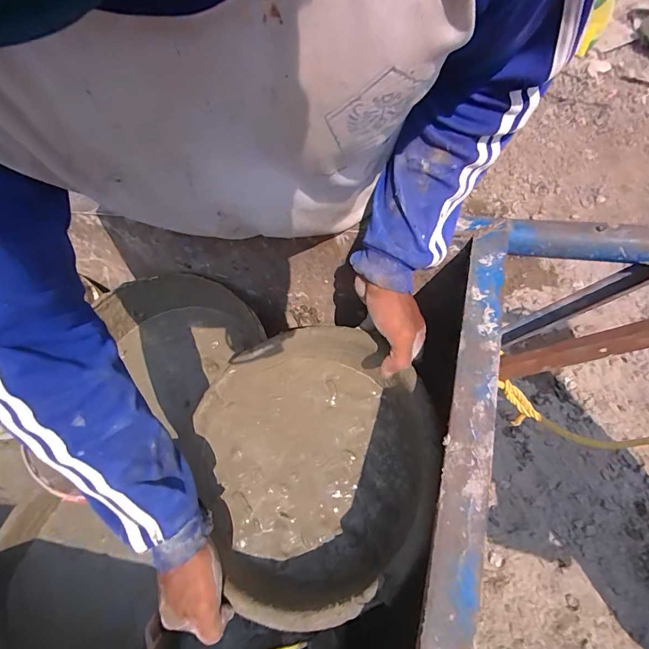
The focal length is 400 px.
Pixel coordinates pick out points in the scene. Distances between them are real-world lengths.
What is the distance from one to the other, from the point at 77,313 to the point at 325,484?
1.055 feet

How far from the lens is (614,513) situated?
104.8 cm

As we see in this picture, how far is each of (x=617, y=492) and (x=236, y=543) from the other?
1.110 metres

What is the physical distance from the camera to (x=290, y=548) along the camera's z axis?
0.444 meters

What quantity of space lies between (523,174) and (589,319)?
2.199 ft

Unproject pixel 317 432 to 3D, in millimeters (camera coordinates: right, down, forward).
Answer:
(-9, 136, 497)

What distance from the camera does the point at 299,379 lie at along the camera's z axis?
52.3cm

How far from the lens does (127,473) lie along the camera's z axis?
13.08 inches

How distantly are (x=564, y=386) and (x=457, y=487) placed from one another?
1.115 meters

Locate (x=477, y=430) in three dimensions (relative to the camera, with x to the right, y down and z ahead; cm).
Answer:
(12.1, 8.4, 31.4)

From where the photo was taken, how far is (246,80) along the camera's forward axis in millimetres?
194

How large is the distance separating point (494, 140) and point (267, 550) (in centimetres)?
47.8

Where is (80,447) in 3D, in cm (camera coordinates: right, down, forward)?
(-19.4, 9.8, 31.3)

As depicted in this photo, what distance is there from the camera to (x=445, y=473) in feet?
0.989

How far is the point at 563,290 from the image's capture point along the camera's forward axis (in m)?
1.371

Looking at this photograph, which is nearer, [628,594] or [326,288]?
[326,288]

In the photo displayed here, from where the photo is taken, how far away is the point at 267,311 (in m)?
0.696

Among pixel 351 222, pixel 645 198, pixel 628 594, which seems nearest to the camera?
pixel 351 222

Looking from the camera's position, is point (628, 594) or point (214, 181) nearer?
point (214, 181)

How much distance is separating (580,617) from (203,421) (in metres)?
1.055

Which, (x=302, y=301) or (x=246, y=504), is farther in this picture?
(x=302, y=301)

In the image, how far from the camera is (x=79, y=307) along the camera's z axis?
33.5cm

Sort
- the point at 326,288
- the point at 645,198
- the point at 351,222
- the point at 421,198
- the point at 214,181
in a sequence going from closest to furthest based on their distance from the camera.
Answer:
the point at 214,181, the point at 421,198, the point at 351,222, the point at 326,288, the point at 645,198
